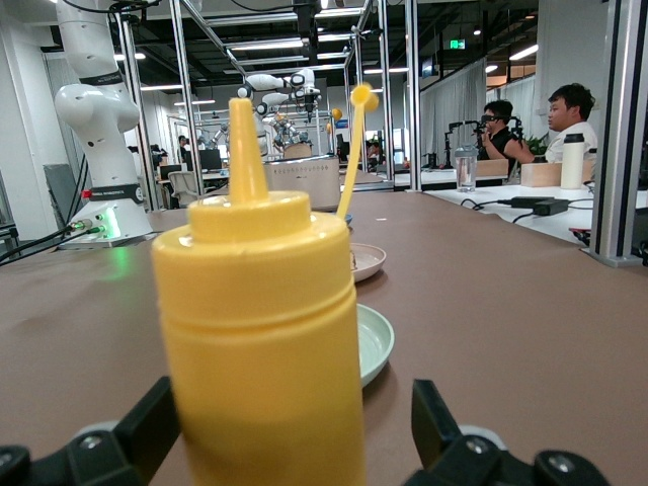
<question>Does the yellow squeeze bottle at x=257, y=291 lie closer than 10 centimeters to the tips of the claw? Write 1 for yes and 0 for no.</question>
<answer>1</answer>
